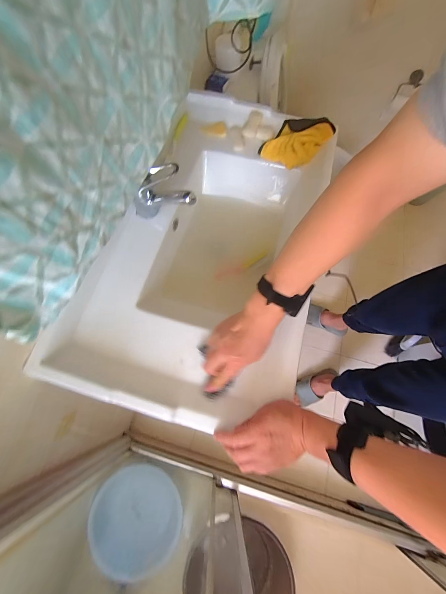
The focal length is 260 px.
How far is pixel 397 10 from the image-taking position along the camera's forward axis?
1.026 meters

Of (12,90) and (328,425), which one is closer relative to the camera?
(12,90)

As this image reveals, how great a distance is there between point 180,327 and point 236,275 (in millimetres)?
235

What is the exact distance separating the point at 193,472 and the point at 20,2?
4.111ft

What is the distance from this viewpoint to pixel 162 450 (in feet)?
3.587

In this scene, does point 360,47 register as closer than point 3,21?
No

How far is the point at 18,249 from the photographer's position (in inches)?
7.23

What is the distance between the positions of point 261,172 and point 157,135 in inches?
18.90

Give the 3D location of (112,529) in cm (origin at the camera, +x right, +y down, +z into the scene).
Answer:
(-43.0, 89.8, 103.4)

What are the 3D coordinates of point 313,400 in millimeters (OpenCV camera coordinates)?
(425, 478, 1228)

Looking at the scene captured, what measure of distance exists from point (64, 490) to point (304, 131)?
1.037m

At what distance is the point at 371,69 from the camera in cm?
123.1

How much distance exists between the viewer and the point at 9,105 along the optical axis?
0.149 metres

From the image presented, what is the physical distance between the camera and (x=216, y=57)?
744mm

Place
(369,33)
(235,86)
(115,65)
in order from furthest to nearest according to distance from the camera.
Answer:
(369,33), (235,86), (115,65)

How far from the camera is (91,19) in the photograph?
179mm

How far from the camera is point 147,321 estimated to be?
0.527 m

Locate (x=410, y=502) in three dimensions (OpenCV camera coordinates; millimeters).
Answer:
(186, 203, 267)

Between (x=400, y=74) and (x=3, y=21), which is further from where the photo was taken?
(x=400, y=74)

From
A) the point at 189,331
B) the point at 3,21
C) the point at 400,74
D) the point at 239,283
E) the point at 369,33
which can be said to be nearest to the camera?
the point at 3,21

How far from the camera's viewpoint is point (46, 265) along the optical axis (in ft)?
0.689

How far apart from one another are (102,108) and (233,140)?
1.801ft

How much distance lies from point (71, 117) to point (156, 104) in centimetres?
11.4
